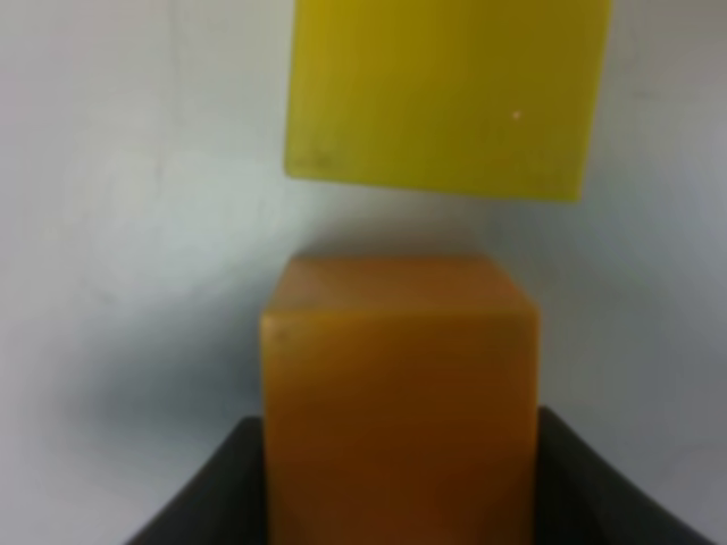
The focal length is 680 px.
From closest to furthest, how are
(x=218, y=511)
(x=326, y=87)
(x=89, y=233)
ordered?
(x=218, y=511) < (x=326, y=87) < (x=89, y=233)

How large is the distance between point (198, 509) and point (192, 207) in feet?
0.194

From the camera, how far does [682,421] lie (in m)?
0.135

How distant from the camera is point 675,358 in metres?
0.133

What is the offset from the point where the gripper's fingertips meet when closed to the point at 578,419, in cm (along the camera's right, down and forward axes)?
(3.8, -0.3, 1.5)

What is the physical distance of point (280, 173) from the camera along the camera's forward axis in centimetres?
12.6

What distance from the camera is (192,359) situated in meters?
0.132

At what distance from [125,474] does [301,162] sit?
7.3 centimetres

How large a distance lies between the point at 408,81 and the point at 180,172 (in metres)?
0.046

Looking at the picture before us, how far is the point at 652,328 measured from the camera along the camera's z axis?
5.18 inches

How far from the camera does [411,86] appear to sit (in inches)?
4.18

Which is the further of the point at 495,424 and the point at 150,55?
the point at 150,55

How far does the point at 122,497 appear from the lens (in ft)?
0.451

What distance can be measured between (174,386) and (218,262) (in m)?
0.026

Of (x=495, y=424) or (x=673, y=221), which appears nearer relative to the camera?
(x=495, y=424)

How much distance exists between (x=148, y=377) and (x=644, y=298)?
9.6 cm

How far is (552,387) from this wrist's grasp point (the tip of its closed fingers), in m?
0.037

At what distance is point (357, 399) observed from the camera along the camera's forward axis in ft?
0.327

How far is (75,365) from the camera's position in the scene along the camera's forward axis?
0.132 meters

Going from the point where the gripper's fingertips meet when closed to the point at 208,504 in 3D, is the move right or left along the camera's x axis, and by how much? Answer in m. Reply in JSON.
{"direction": "left", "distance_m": 0.024}

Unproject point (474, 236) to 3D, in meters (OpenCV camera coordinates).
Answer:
(0.021, -0.008, 0.128)

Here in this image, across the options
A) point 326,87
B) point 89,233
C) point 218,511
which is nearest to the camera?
point 218,511

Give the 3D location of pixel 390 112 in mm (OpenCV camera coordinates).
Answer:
(5, -26, 107)

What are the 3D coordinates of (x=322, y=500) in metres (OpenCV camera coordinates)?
(-0.006, 0.033, 0.103)

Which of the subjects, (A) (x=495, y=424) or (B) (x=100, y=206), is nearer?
(A) (x=495, y=424)
